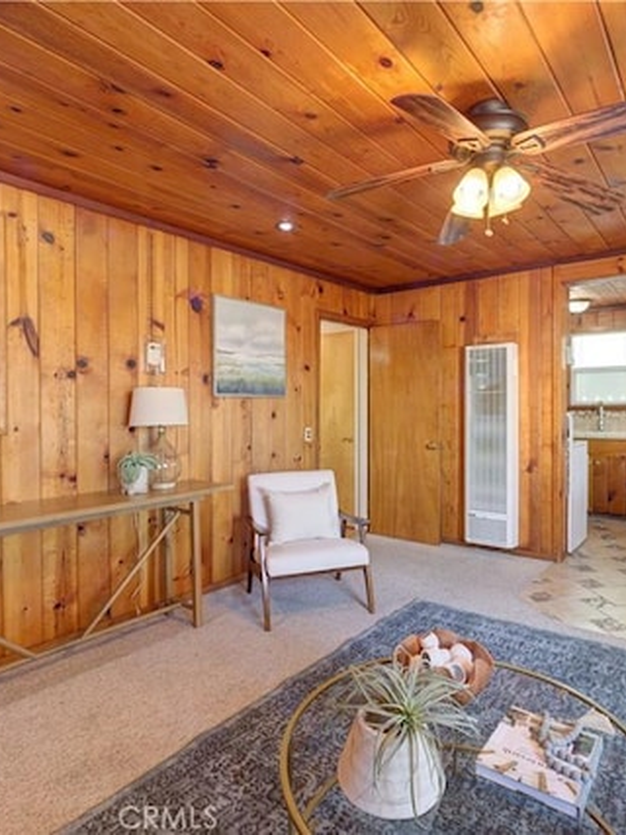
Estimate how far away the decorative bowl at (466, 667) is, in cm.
159.1
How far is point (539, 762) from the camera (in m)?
1.338
